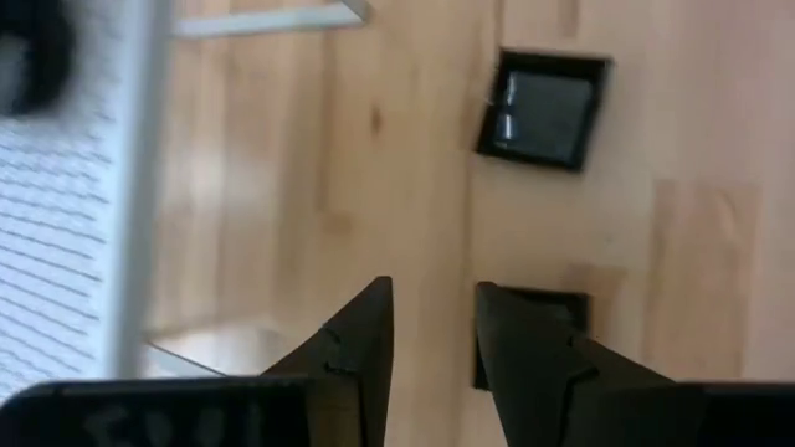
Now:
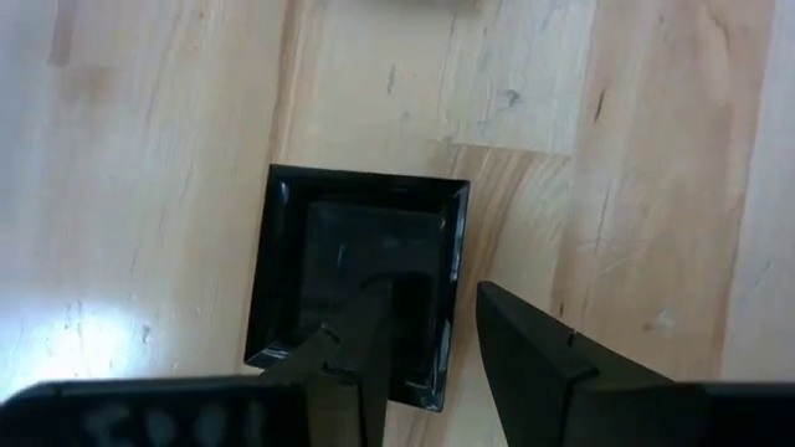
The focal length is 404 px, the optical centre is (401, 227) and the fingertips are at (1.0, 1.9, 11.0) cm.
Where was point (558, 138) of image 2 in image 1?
[638, 261]
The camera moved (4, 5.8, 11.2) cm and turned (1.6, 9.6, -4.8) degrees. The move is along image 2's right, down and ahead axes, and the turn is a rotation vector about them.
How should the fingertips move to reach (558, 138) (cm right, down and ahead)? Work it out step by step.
Same point in image 1: (638, 261)
Lens distortion: small
Without the rotation = (638, 261) rotated by (-1.6, -9.6, 4.8) degrees = (551, 285)
Disparity in y = 285 - 138 = 147 px
Pixels from centre = 285 - 227 = 58 px
Depth = (focal length × move down - pixels from centre × move ahead) / disparity = (404 × 5.8 - 58 × 11.2) / 147 = (2343.2 - 649.6) / 147 = 1693.6 / 147 = 11.5 cm
Right of the camera = (x - centre x) × depth / focal length = (558 - 401) × 11.5 / 404 = 4.5 cm
Down from the camera = (y - centre y) × depth / focal length = (138 - 227) × 11.5 / 404 = -2.5 cm
Offset = (right, down, depth) - fingertips = (4.5, -2.5, 11.5) - (1.0, 1.9, 11.0) = (3.5, -4.4, 0.5) cm
Between the fingers? no
